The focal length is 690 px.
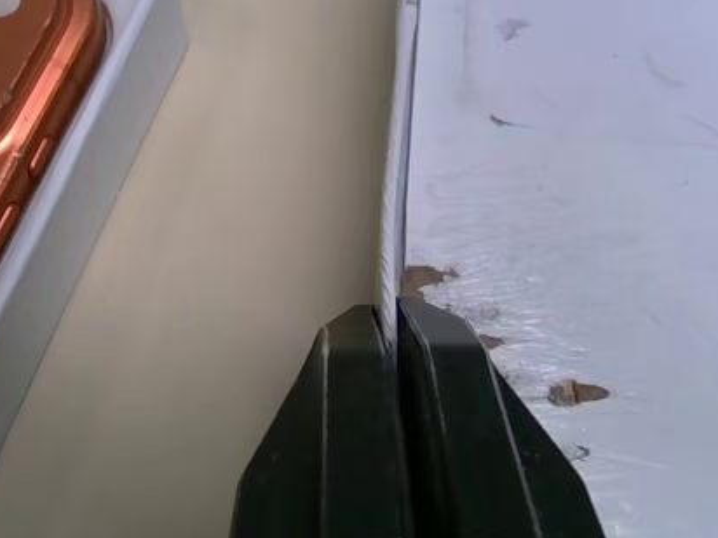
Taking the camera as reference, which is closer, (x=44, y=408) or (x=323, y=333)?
(x=323, y=333)

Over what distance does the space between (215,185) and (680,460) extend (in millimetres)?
96

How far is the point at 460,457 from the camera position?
0.063 meters

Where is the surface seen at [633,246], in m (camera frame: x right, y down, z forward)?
(0.052, -0.004, 0.133)

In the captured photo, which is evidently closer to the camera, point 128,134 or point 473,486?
point 473,486

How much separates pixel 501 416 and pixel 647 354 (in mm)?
69

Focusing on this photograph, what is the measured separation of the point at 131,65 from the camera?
0.122m

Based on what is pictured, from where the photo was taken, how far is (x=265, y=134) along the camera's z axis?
136mm

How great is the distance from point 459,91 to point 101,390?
0.088 meters

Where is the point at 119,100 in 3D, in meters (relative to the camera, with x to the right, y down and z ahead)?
(-0.042, -0.030, 0.120)

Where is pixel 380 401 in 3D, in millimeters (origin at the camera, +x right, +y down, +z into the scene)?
(2, 13, 68)

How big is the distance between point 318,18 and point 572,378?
9.0cm

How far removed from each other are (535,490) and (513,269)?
0.216ft

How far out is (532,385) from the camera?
0.379ft

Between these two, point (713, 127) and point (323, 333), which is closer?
point (323, 333)

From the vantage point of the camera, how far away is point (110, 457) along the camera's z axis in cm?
10.9

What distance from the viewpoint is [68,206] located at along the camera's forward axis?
113 mm

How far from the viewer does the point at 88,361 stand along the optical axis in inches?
4.55

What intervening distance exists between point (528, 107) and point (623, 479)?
0.073 metres

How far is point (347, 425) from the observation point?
0.214 feet

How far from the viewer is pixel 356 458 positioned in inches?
2.44
